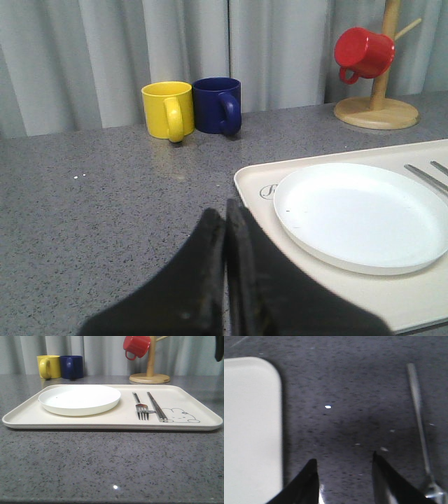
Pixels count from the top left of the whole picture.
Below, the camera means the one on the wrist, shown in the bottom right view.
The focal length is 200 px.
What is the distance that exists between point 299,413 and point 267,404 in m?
0.04

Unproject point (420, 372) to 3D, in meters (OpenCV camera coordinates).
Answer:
(0.099, -0.055, 0.235)

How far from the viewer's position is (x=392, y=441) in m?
0.23

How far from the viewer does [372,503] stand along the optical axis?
0.721 ft

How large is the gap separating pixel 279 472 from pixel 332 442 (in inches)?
2.48

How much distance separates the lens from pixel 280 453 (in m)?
0.21

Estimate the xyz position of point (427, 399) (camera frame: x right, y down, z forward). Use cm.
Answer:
(10.6, -2.3, 23.2)

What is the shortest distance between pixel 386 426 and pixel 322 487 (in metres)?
0.10

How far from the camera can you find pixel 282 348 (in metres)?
0.23

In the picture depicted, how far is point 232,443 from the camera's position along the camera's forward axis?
0.729 ft

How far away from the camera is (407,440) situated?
22.7 centimetres

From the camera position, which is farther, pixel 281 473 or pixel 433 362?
pixel 433 362

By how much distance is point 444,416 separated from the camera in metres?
0.23

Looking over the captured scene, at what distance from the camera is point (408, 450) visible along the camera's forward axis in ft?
0.74

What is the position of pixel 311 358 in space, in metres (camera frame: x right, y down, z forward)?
(-0.028, -0.072, 0.235)

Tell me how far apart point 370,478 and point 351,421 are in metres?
0.07

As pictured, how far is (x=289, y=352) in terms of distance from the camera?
0.23 m

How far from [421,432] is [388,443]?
0.128ft

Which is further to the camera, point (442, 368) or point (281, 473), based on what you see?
point (442, 368)

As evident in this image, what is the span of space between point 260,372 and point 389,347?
0.494 feet
